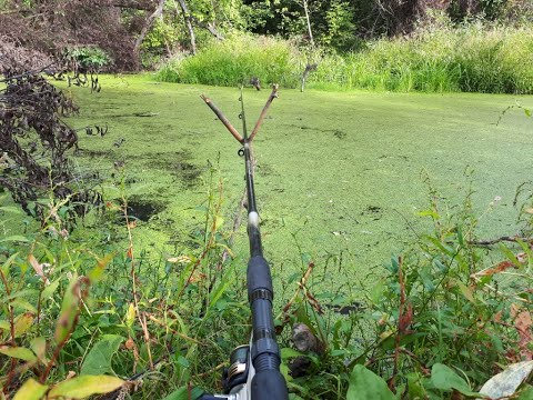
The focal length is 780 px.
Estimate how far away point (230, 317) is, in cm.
172.7
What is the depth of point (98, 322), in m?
1.63
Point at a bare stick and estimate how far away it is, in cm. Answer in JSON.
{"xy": [264, 111], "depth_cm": 177.3}
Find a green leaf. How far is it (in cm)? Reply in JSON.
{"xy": [68, 311], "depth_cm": 109.0}
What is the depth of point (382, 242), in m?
2.17
